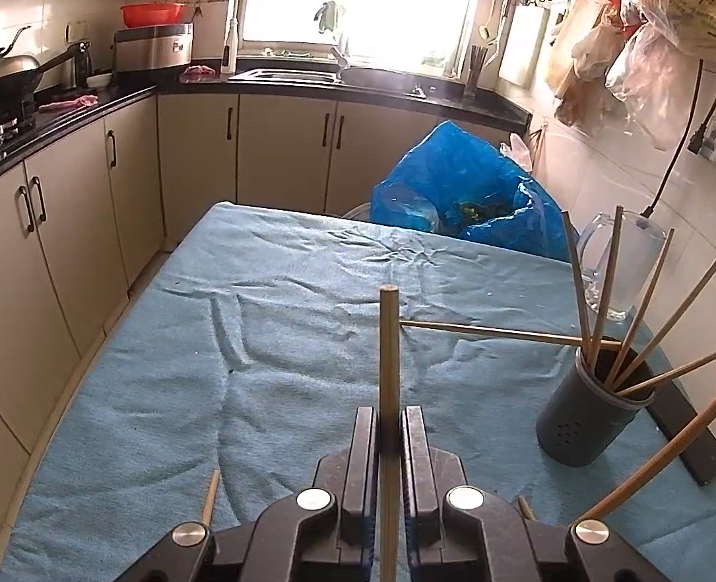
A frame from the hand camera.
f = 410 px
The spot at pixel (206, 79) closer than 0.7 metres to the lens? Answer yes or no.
No
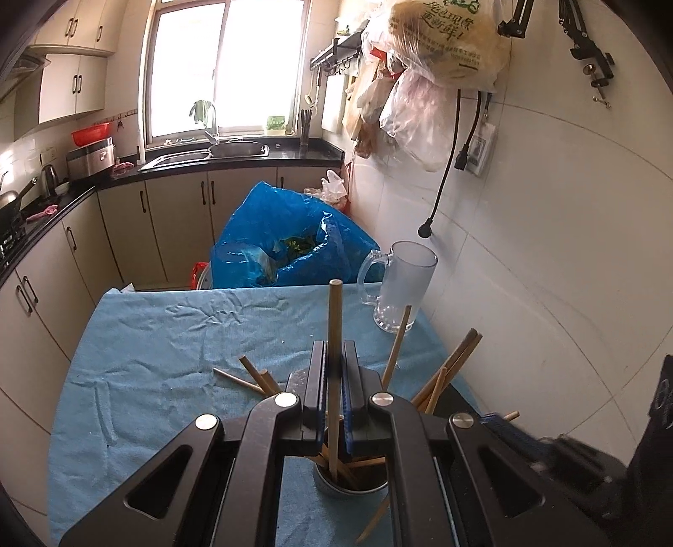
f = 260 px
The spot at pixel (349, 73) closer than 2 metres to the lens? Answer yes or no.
Yes
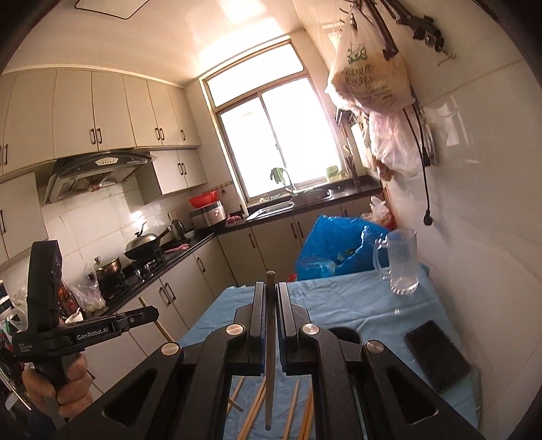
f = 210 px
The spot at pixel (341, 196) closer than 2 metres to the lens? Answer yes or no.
Yes
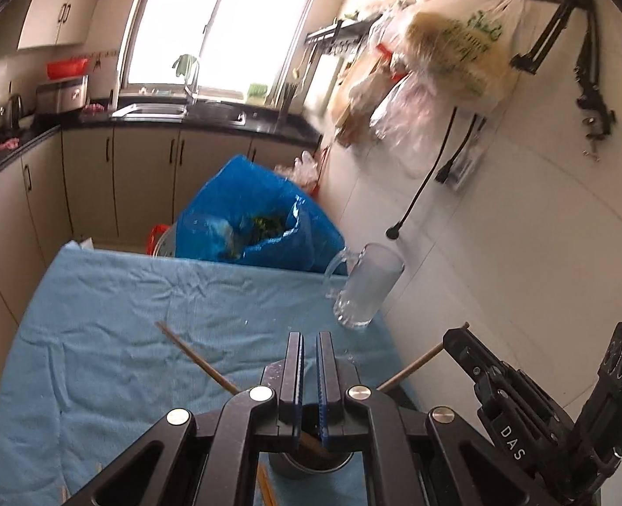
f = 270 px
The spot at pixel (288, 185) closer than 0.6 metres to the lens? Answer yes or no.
No
